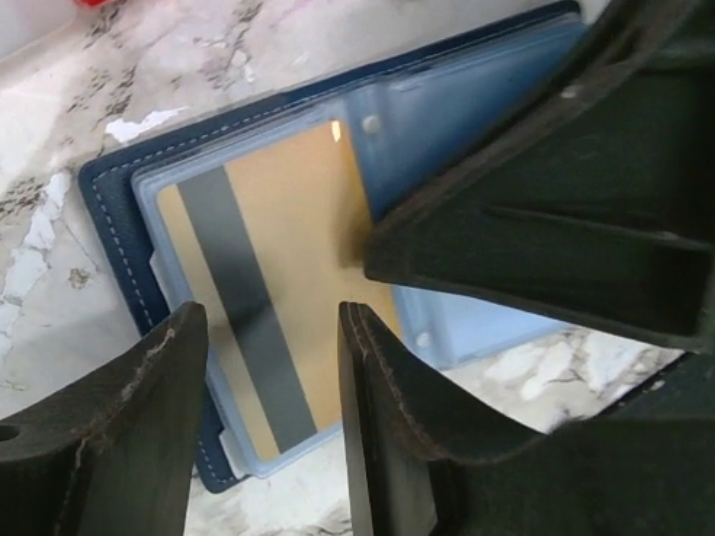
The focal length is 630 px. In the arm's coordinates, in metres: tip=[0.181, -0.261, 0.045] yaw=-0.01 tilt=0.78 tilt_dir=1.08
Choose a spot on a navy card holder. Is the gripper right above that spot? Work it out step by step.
Navy card holder: at (116, 246)
Where the gripper would land: (245, 294)
Offset right in the image ≈ -0.031 m
Offset up in the image ≈ 0.015 m
Image right, in the arm's axes = (cos(yaw), sin(yaw)) = (cos(-0.01), sin(-0.01)) = (1.000, -0.010)
Image up, in the arm's axes = (-sin(yaw), cos(yaw)) = (0.010, 1.000)
Move = offset right · image right + offset up · image up = -0.031 · (1.000, -0.010) + 0.015 · (0.010, 1.000) = (-0.031, 0.015) m
Target = tip + move = (0.181, -0.261) + (-0.031, 0.015) = (0.150, -0.246) m
Distance to move = √((-0.031)² + 0.015²) = 0.034 m
Lined up (within 0.02 m)? 0.034 ≥ 0.02, so no
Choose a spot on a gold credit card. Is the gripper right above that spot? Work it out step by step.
Gold credit card: at (294, 222)
Where the gripper would land: (245, 294)
Offset right in the image ≈ 0.014 m
Offset up in the image ≈ 0.018 m
Image right, in the arm's axes = (cos(yaw), sin(yaw)) = (cos(-0.01), sin(-0.01)) = (1.000, -0.010)
Image up, in the arm's axes = (-sin(yaw), cos(yaw)) = (0.010, 1.000)
Move = offset right · image right + offset up · image up = 0.014 · (1.000, -0.010) + 0.018 · (0.010, 1.000) = (0.014, 0.018) m
Target = tip + move = (0.181, -0.261) + (0.014, 0.018) = (0.195, -0.243) m
Distance to move = √(0.014² + 0.018²) = 0.023 m
Lined up (within 0.02 m)? 0.023 ≥ 0.02, so no
